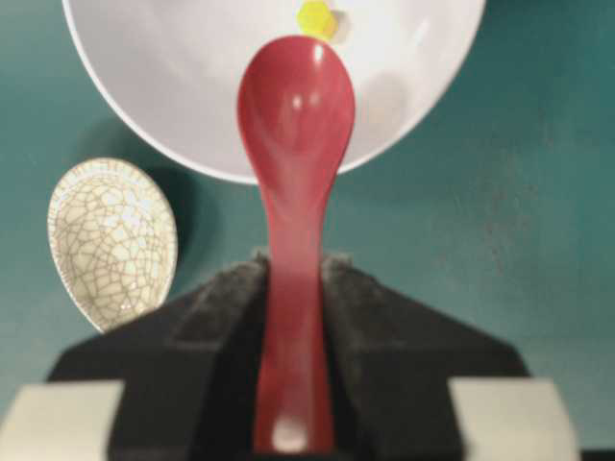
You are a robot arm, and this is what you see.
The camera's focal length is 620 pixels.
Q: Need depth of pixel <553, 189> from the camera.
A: 276 mm
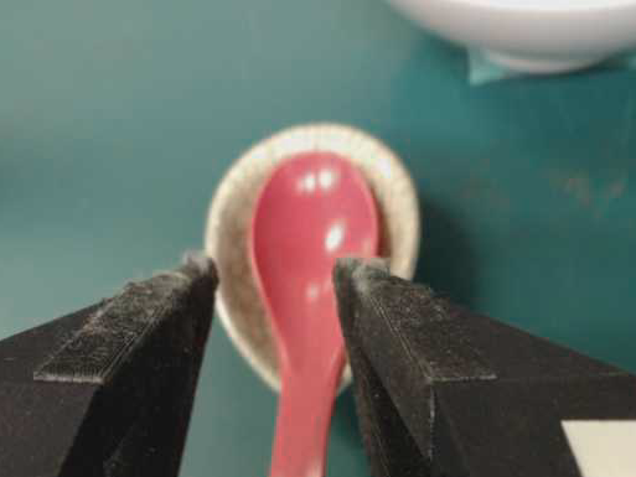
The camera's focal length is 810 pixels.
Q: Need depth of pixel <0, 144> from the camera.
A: 326 mm
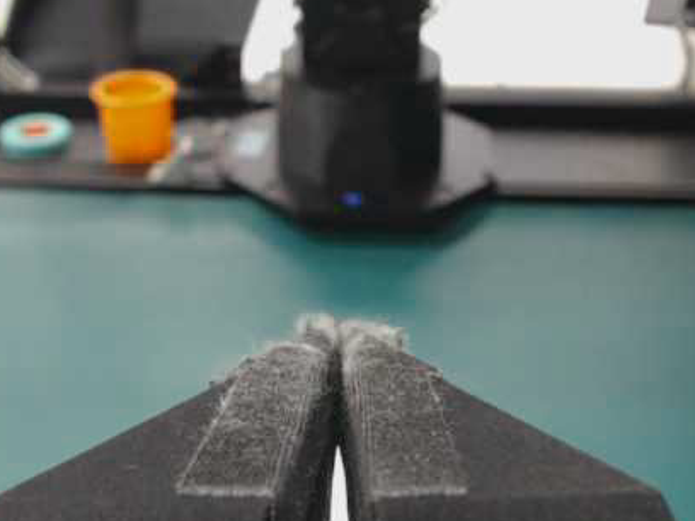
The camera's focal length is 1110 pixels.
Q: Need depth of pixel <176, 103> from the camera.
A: 998 mm
